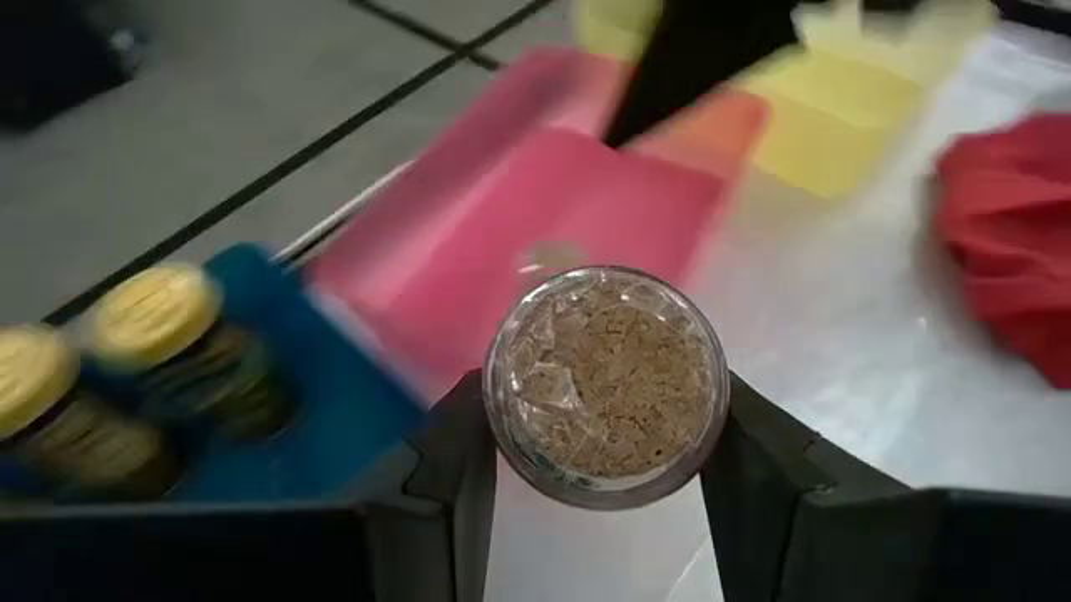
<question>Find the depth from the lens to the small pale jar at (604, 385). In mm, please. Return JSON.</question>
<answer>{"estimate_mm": 83}</answer>
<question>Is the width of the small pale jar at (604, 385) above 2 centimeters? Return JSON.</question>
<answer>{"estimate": true}</answer>
